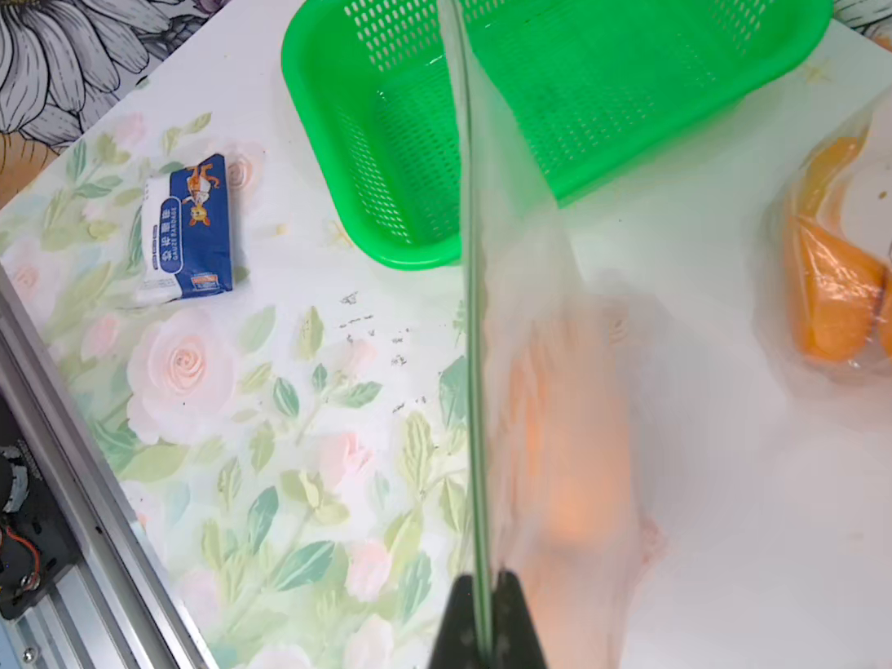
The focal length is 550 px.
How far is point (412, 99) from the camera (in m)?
0.510
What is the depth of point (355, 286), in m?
0.469
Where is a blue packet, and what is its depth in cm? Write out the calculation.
Location: (185, 214)
Opposite edges: (178, 170), (184, 297)
Span in pixels = sqrt((184 - 178)^2 + (297 - 170)^2) = 127 px
Real span ≈ 10.7 cm
Distance from the camera = focal length * real span / span in pixels = 550 * 10.7 / 127 = 46.3 cm
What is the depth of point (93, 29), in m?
0.574
